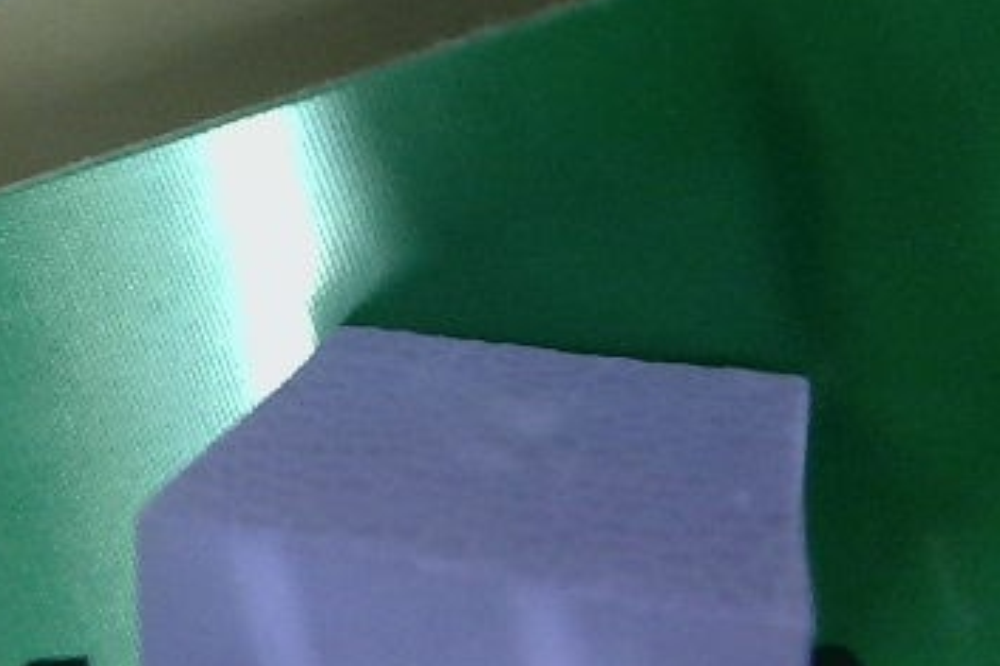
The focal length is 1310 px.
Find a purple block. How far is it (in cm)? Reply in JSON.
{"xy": [485, 622], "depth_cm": 12.3}
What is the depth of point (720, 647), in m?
0.117
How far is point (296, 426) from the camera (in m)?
0.148
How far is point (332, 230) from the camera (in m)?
0.174
